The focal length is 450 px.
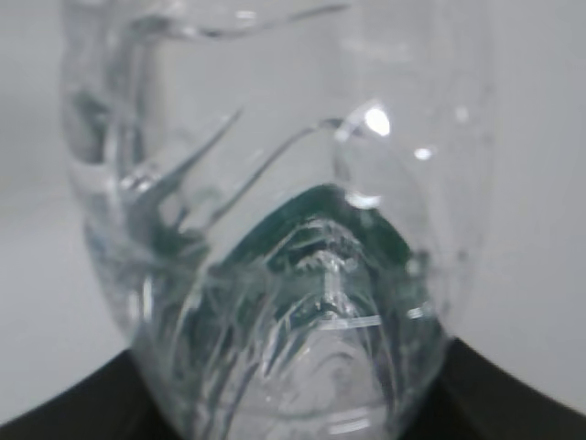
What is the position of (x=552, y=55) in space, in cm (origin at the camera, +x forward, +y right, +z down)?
(35.3, 20.0, -11.6)

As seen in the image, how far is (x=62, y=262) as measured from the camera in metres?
0.312

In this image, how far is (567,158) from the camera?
0.330m

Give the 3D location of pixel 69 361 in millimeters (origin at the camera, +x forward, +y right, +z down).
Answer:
(339, -169, 118)

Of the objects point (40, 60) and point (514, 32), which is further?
point (514, 32)

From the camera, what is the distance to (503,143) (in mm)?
344

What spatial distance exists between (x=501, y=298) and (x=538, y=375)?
0.052 metres

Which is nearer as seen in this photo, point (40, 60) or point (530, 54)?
point (40, 60)

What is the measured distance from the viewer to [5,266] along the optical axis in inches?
10.94

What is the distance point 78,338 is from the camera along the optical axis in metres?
0.340

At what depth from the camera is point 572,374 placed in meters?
0.294

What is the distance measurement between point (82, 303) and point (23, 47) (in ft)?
0.595

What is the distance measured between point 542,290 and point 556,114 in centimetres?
13.3

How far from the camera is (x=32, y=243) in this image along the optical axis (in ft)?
0.950

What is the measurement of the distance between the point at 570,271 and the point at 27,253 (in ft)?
1.179

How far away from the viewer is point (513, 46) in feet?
1.190

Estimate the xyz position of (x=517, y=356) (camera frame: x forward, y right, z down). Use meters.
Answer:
(0.301, 0.148, 0.101)

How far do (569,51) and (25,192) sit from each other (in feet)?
1.311

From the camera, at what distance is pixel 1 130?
25.4 centimetres

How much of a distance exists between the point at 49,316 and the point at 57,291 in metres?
0.018
